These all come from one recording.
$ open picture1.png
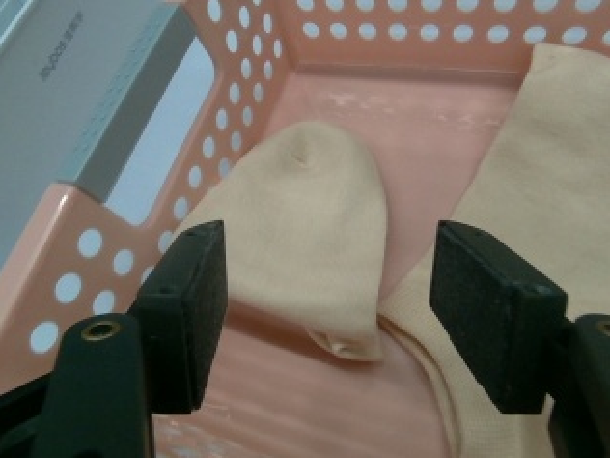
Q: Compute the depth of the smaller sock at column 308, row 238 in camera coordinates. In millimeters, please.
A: approx. 165 mm
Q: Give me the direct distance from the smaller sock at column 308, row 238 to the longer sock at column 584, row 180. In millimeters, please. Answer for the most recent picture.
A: approx. 108 mm
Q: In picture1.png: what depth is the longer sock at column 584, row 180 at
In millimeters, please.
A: approx. 161 mm
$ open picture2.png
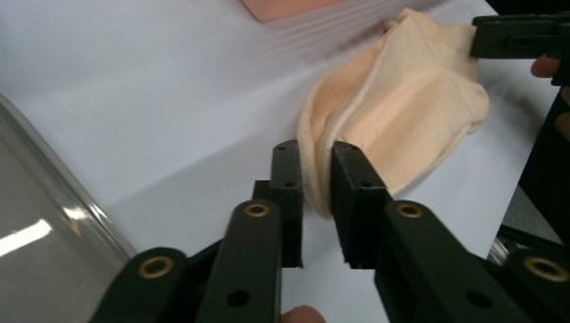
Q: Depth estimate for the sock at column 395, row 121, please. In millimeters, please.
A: approx. 162 mm
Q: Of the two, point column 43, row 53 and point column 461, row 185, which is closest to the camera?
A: point column 43, row 53
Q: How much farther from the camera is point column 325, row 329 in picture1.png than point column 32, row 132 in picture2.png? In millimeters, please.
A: 53 mm
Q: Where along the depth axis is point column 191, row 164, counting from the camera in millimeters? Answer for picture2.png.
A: approx. 109 mm
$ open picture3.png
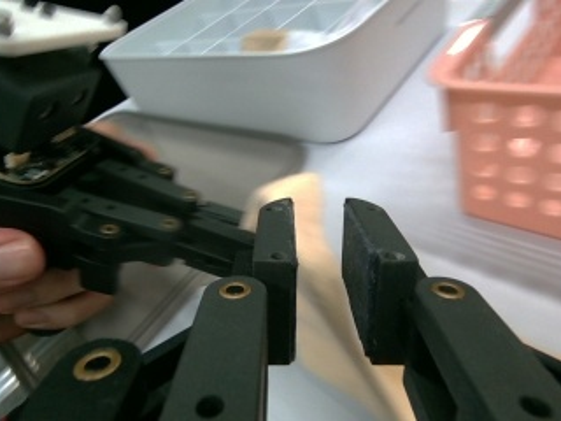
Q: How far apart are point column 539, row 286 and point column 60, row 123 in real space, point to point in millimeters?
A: approx. 226 mm
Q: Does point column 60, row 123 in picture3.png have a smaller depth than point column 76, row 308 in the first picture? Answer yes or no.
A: no
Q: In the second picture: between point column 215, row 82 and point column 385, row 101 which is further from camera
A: point column 385, row 101
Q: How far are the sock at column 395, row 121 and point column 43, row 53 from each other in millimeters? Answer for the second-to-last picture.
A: approx. 160 mm
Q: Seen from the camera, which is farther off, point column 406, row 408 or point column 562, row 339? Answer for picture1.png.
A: point column 406, row 408
